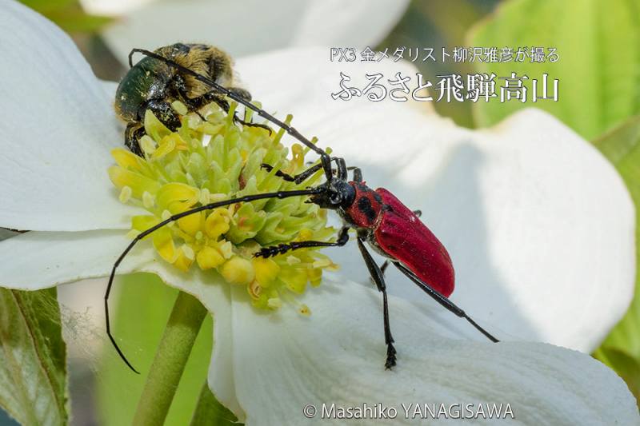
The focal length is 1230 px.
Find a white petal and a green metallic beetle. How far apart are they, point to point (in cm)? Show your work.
White petal: pixel (482, 201), depth ≈ 13.2 cm
Green metallic beetle: pixel (172, 88), depth ≈ 11.6 cm
Gap in the image plane ≈ 3.3 cm
Depth gap = 13.2 - 11.6 = 1.6 cm
Total distance = √(gap in the image plane² + depth gap²) = √(3.3² + 1.6²) = 3.7 cm
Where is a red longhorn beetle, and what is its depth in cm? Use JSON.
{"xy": [354, 215], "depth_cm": 11.3}
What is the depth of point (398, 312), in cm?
11.2
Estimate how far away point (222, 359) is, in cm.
9.6
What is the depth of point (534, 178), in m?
0.135
